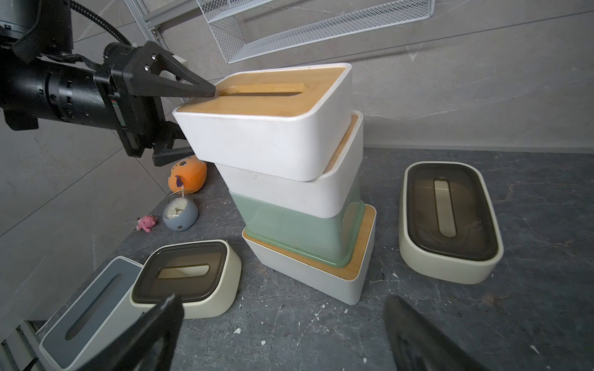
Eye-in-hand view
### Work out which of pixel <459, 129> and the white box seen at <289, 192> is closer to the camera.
the white box seen at <289, 192>

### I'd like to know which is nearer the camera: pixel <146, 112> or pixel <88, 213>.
pixel <146, 112>

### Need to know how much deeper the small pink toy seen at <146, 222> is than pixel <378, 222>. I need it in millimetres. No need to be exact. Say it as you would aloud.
one hundred sixty-seven millimetres

